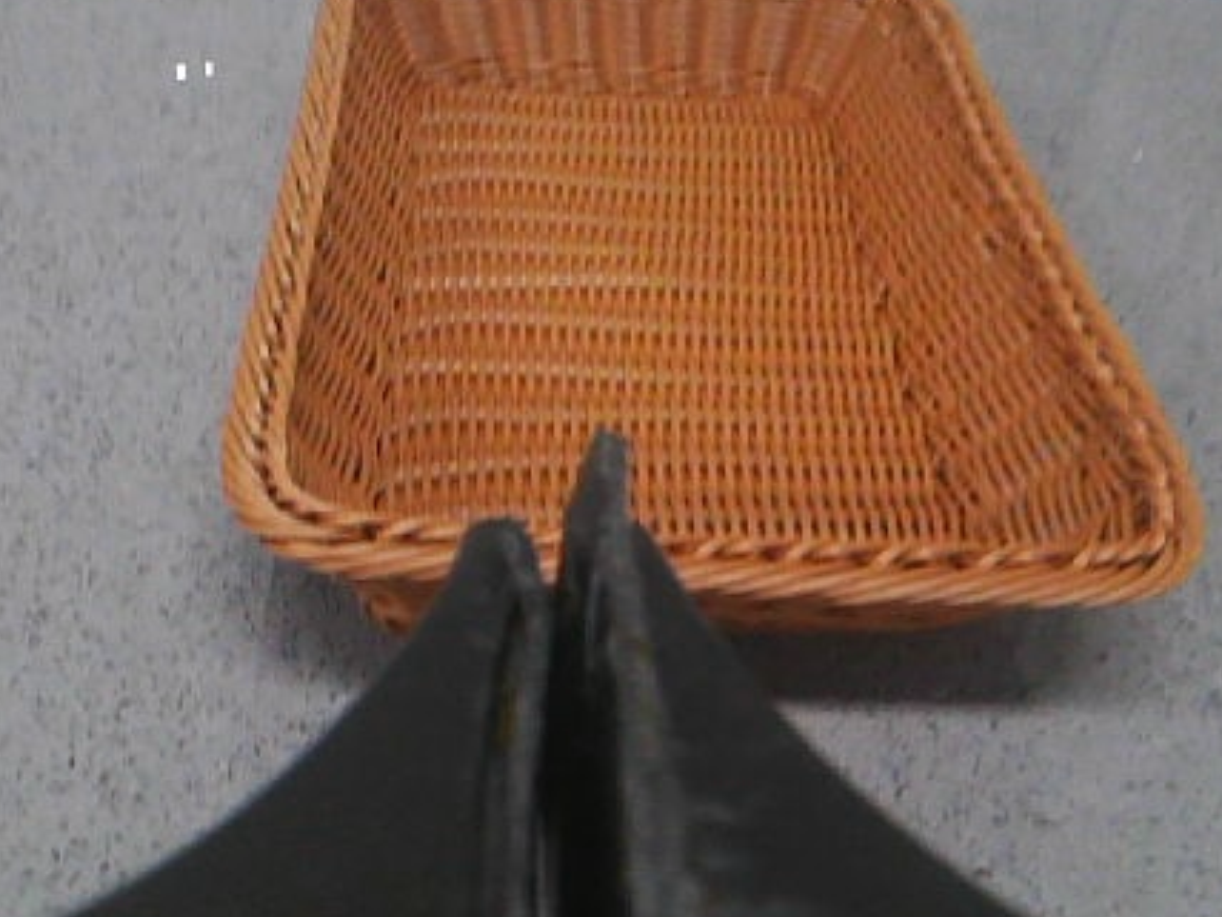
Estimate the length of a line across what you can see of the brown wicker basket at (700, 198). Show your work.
Physical size ≈ 24.1 cm
Opposite edges: (262, 276), (1087, 281)
Apparent size = √((1087 − 262)² + (281 − 276)²) = 825 px
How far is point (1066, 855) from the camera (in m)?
0.346
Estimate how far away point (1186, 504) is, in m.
0.351
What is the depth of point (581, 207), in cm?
52.3
